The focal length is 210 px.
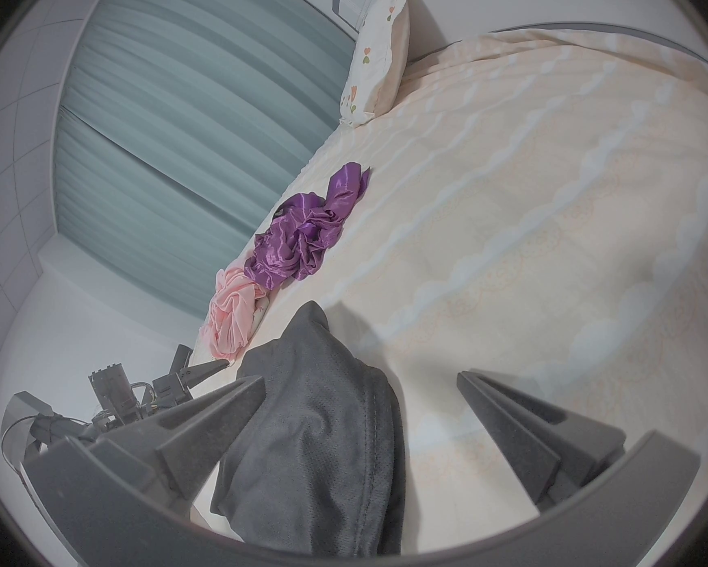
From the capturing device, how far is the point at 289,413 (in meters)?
0.143

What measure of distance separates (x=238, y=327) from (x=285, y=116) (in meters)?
1.389

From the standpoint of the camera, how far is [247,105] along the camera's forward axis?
3.275 ft

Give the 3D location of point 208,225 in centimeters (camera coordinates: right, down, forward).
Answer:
(-127.2, -49.3, 157.8)

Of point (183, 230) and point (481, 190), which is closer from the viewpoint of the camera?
point (481, 190)

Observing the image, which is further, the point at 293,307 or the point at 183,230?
the point at 183,230

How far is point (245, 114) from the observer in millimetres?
1034

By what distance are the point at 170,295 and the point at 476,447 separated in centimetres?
314.2

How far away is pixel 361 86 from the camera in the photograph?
40.9 cm

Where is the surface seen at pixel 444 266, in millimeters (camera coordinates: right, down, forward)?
(64, -12, 140)

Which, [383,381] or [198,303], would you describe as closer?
[383,381]

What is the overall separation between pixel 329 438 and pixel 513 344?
11.9 cm

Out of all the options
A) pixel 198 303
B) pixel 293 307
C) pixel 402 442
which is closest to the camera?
pixel 402 442

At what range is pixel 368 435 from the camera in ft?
0.352

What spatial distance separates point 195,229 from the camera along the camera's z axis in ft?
5.184

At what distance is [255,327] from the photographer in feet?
1.252

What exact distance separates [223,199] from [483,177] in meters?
1.824

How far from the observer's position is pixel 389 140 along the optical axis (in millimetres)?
321

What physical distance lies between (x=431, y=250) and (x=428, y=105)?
0.312 meters

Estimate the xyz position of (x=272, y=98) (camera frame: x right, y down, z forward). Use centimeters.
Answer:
(-52.2, -115.7, 99.6)

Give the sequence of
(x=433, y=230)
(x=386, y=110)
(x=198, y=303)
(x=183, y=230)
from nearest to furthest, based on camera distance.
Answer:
(x=433, y=230)
(x=386, y=110)
(x=183, y=230)
(x=198, y=303)

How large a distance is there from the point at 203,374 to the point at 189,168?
5.664 ft

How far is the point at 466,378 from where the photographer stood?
0.289 feet
